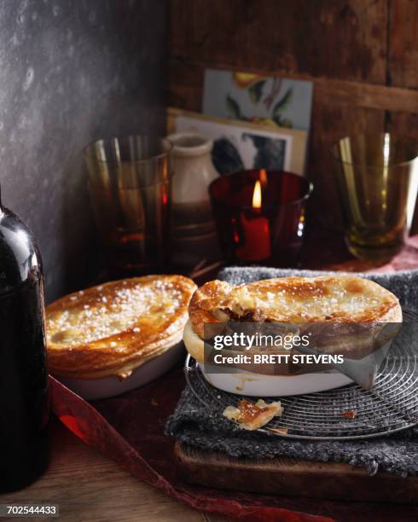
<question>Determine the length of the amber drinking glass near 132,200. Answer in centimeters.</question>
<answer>12.9 centimeters.</answer>
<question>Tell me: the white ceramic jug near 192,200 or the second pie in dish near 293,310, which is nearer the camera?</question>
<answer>The second pie in dish.</answer>
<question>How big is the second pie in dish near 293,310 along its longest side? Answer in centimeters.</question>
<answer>17.1 centimeters.</answer>
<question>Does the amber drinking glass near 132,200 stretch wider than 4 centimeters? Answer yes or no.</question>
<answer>Yes.</answer>
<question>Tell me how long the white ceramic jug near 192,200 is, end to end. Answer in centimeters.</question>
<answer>13.8 centimeters.</answer>
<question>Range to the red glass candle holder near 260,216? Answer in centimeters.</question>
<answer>105.4 centimeters.</answer>
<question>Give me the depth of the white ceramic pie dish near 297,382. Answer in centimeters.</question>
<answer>86.7 centimeters.</answer>
